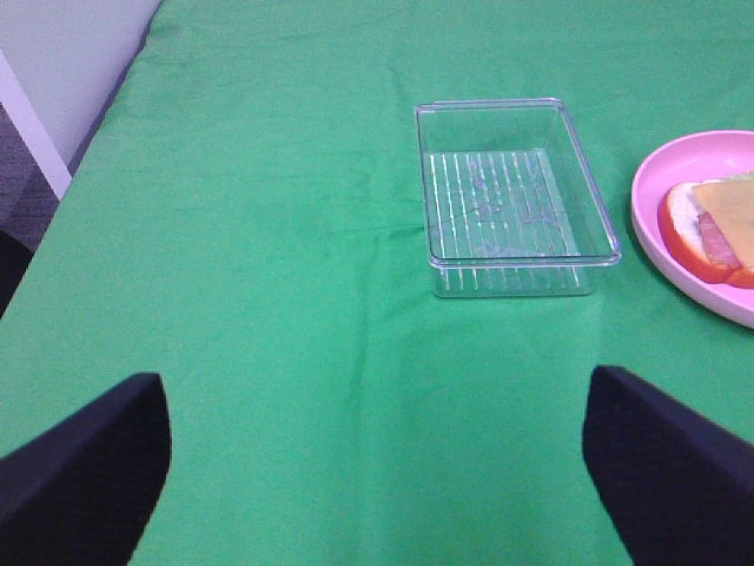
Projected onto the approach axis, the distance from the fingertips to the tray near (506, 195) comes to 39.7 cm.
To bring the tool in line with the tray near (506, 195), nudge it right.
